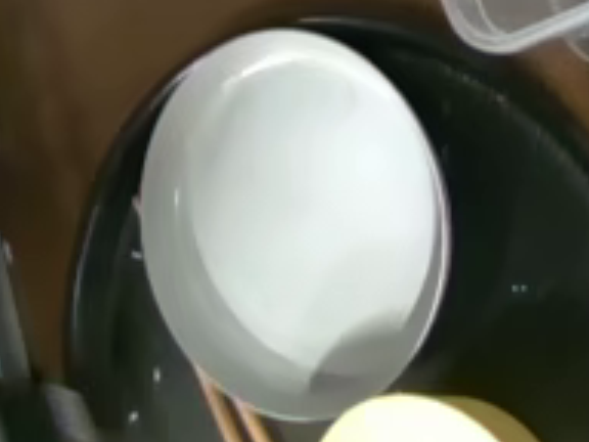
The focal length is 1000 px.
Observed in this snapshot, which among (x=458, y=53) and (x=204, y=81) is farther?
(x=204, y=81)

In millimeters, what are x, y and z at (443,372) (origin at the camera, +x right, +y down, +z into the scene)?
(69, 69, 456)

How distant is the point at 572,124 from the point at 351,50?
11.9 cm

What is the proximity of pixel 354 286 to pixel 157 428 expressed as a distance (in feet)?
0.53

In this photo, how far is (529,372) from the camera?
0.43m

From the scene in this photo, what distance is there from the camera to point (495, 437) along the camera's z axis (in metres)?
0.41

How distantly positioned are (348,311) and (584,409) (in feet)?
0.41

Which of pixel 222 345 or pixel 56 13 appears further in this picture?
pixel 56 13

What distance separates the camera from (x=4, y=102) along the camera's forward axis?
0.65 metres

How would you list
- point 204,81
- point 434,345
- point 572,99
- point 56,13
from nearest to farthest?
point 572,99, point 434,345, point 204,81, point 56,13

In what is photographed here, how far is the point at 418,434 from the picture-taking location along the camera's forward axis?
44.8 centimetres

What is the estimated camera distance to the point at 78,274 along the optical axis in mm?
583

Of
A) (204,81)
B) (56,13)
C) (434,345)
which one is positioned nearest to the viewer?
(434,345)

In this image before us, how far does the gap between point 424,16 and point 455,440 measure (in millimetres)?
191

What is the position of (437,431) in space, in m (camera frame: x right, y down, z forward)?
(0.065, 0.093, 0.448)

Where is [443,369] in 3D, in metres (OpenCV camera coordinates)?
(0.069, 0.068, 0.456)

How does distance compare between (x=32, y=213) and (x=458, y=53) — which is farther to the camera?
(x=32, y=213)

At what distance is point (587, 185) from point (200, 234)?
0.22m

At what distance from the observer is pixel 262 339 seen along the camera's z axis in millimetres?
521

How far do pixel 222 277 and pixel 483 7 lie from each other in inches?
10.16

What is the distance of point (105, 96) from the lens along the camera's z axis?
58.8cm

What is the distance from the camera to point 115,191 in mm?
566

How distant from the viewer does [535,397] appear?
42.7 centimetres
